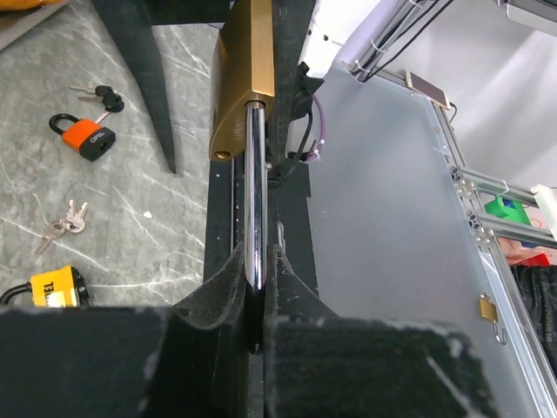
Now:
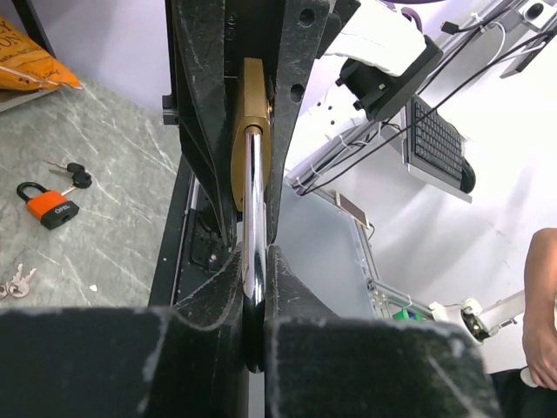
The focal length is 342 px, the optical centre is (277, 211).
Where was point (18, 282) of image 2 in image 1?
[72, 218]
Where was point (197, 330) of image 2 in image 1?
on the gripper
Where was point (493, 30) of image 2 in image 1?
out of view
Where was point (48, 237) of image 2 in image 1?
[92, 169]
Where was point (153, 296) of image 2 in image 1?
[211, 216]
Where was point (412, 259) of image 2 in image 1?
[506, 139]
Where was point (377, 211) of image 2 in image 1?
[459, 85]
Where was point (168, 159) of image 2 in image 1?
[203, 64]
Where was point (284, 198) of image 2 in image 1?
[343, 88]
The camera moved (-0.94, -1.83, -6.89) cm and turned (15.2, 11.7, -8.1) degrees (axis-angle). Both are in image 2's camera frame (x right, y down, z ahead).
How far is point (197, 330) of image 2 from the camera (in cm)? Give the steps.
Match in image 1: it moves with the camera, so can't triangulate
Estimated depth: about 4.2 cm
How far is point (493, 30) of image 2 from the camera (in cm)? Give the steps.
Match in image 1: out of view, so can't triangulate
Estimated depth: about 65.6 cm
